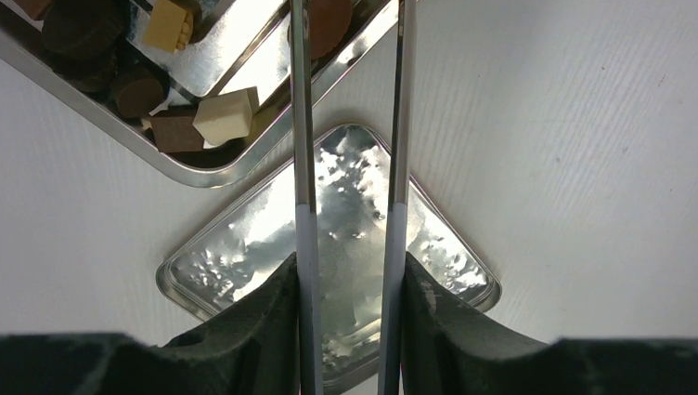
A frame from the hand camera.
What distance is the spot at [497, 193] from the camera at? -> 26.2 centimeters
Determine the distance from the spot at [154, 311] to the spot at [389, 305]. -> 24.9 centimeters
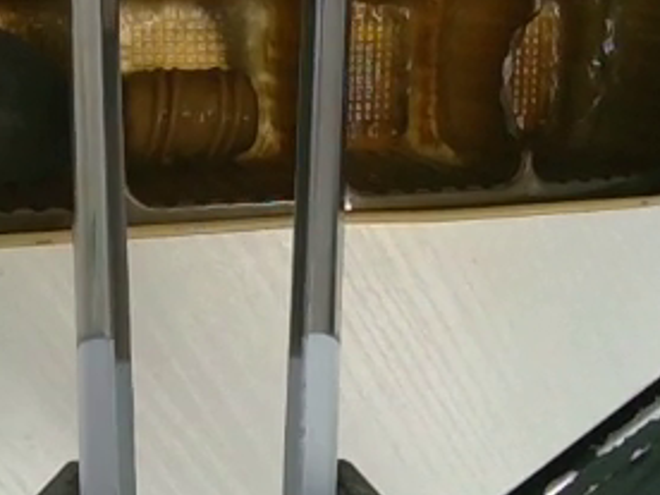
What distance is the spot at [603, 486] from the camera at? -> 30.8 centimeters
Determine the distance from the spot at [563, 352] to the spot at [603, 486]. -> 4.5 centimeters
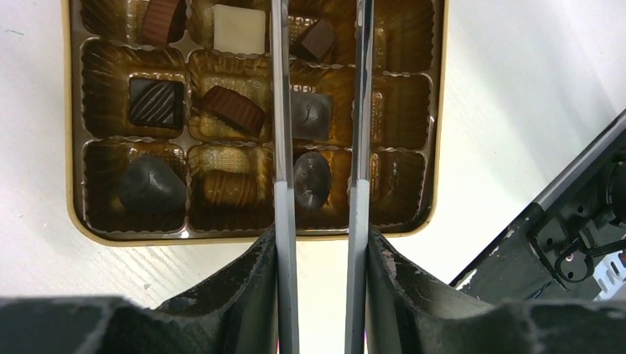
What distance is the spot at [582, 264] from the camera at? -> 29.5 centimeters
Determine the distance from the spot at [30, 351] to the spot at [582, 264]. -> 37.0 centimeters
